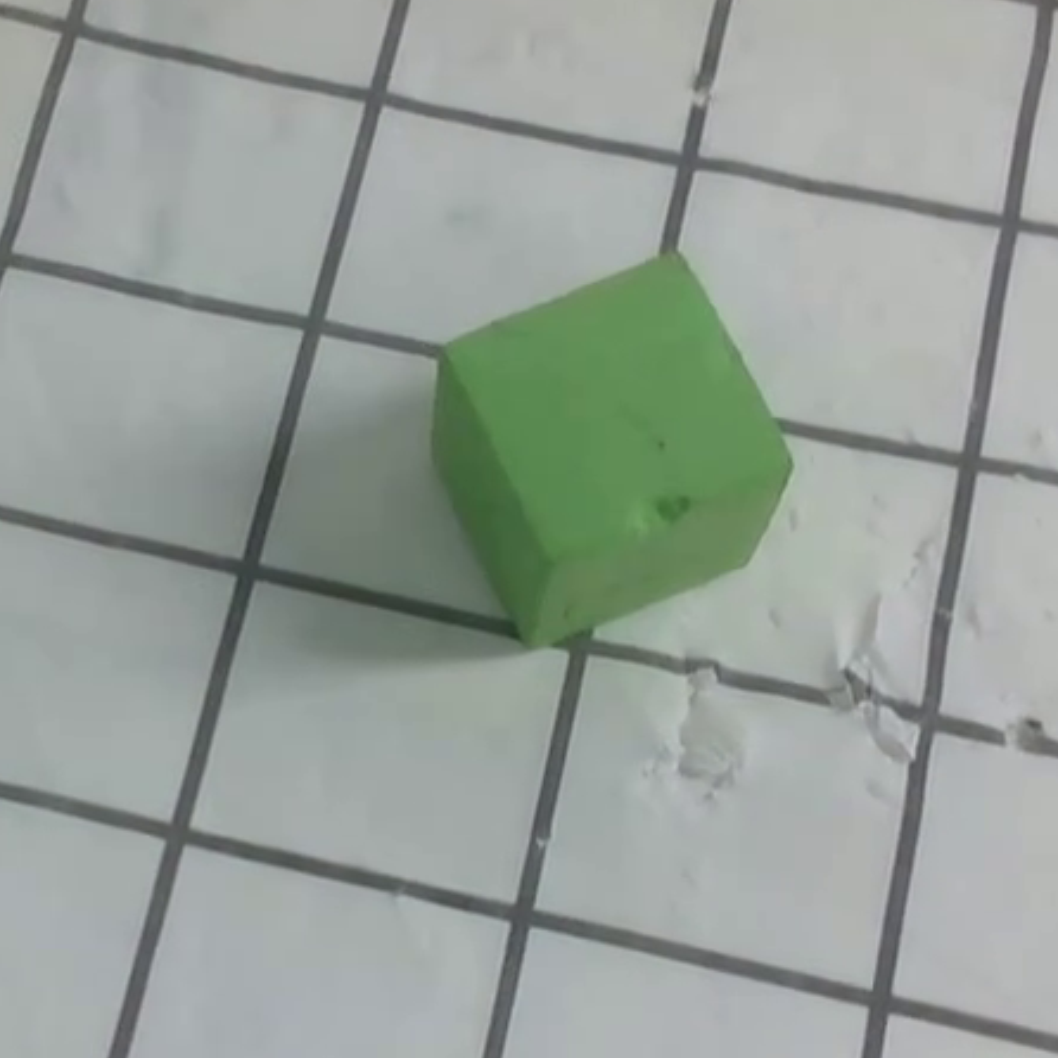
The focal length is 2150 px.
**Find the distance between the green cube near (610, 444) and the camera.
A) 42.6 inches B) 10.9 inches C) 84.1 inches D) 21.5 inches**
B)

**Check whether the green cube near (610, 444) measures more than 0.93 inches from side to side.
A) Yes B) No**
A)

